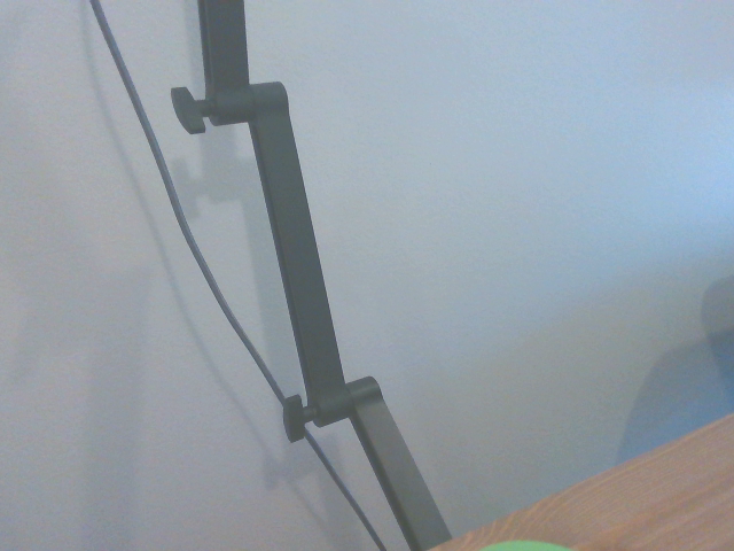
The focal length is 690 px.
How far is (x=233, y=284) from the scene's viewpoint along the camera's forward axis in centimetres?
65.5

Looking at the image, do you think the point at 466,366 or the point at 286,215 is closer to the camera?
the point at 286,215

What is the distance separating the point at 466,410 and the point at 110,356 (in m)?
0.42

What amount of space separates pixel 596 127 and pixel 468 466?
0.44 metres

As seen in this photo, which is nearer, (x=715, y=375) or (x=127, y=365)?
(x=127, y=365)

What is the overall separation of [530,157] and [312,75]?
282mm

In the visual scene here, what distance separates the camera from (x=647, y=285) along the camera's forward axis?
3.063 ft

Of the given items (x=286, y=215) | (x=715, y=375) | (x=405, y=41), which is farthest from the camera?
(x=715, y=375)

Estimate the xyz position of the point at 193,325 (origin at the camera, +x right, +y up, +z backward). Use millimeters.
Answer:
(-159, -39, -649)

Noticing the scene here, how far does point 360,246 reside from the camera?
2.342 ft

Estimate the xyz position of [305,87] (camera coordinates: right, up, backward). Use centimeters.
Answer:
(-5.4, 18.4, -65.1)

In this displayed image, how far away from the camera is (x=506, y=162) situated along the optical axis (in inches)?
30.74

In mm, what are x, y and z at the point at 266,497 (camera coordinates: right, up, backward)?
(-101, -224, -728)

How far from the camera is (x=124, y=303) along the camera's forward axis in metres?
0.62

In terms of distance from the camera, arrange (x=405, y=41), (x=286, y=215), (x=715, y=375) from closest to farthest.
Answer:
(x=286, y=215) → (x=405, y=41) → (x=715, y=375)

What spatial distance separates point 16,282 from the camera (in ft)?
1.89

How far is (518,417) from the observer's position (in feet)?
2.88

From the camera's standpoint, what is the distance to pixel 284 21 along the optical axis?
0.63 m

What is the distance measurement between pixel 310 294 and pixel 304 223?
0.177ft

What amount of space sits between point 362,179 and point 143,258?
0.23 m

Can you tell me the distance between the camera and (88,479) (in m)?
0.63

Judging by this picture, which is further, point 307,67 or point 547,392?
point 547,392

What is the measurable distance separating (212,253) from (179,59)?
170 millimetres
